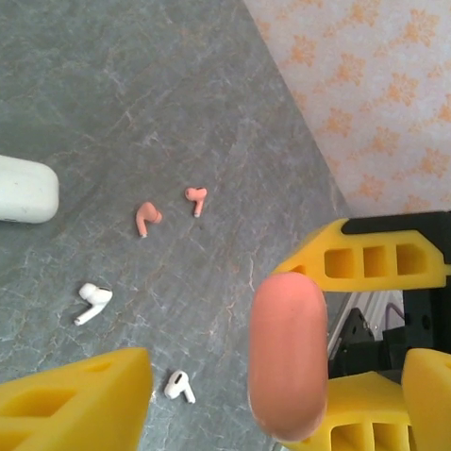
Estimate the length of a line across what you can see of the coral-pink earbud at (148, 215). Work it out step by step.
True size: about 2.3 cm
Opposite edges: (137, 227), (155, 208)
Size in pixels = sqrt((155 - 137)^2 + (227 - 208)^2) = 26 px
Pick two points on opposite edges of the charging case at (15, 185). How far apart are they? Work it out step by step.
True size: about 4.3 cm
Opposite edges: (13, 220), (18, 158)
Size in pixels = sqrt((18 - 13)^2 + (220 - 158)^2) = 62 px
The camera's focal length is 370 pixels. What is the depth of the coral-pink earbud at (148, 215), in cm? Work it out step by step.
Distance = focal length * true size / size in pixels = 370 * 2.3 / 26 = 32.7 cm
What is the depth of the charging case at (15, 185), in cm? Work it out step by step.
Distance = focal length * true size / size in pixels = 370 * 4.3 / 62 = 25.7 cm
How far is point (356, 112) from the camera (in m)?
0.671
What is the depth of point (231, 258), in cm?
41.5
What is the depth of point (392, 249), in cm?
12.5
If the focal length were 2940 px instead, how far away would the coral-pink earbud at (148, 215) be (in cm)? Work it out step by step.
Distance = focal length * true size / size in pixels = 2940 * 2.3 / 26 = 260.1 cm
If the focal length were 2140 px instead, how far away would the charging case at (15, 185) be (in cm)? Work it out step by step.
Distance = focal length * true size / size in pixels = 2140 * 4.3 / 62 = 148.4 cm
